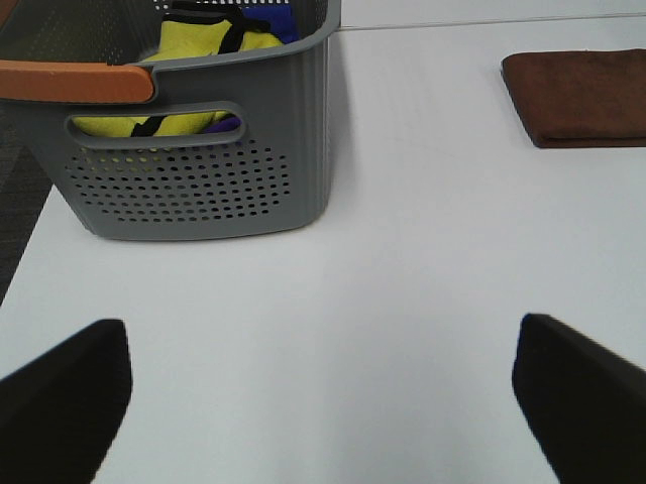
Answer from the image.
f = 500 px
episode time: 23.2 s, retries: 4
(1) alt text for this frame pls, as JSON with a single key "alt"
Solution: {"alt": "Grey plastic basket with an orange handle holding colourful fabric, next to a folded brown cloth on a white table"}
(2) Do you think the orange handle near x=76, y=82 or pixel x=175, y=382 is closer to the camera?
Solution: The orange handle near x=76, y=82 is closer to the camera.
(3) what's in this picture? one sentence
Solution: A white tabletop with a grey perforated basket of yellow, black and blue fabric at the upper left, a flat brown folded item at the upper right, and two dark gripper fingers at the bottom corners.
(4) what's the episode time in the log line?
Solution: The episode time is 23.2 s.
